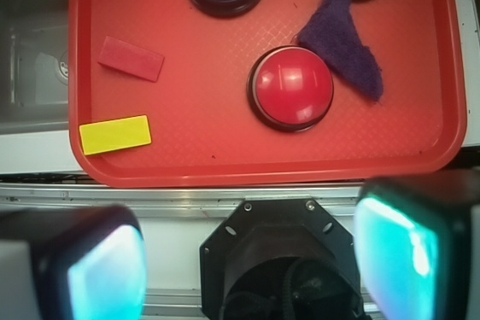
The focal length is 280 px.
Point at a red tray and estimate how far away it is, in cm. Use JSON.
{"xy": [436, 84], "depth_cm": 29.6}
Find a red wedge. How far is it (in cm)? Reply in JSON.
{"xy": [130, 58], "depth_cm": 28.4}
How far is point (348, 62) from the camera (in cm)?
28.6
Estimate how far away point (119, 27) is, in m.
0.30
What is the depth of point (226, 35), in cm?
29.6
